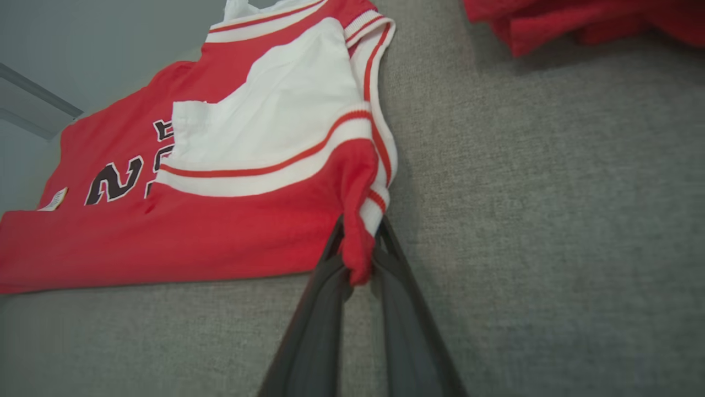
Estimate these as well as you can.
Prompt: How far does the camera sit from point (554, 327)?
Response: The depth is 8.4 cm.

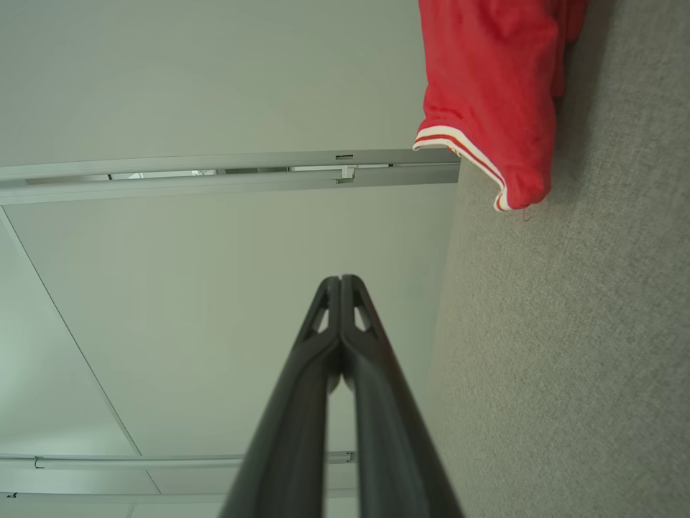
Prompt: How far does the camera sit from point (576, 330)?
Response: The depth is 18.6 cm.

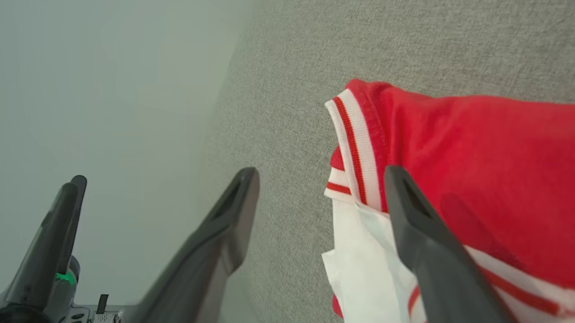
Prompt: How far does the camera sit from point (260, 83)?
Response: The depth is 37.1 cm.

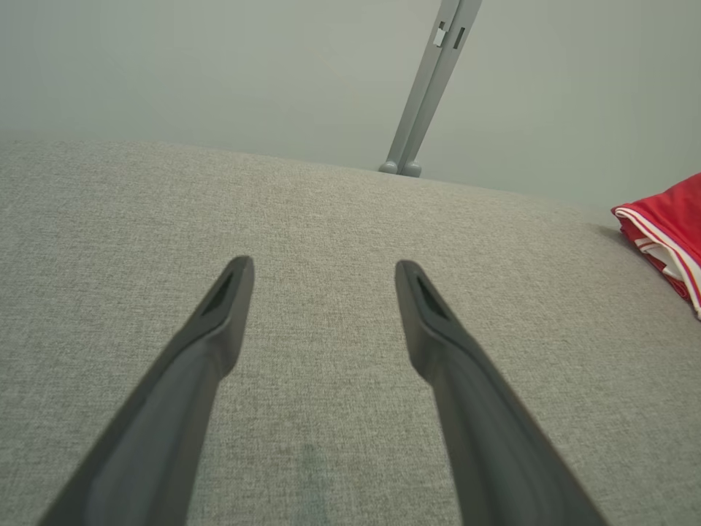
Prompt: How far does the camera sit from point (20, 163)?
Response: The depth is 25.0 cm.

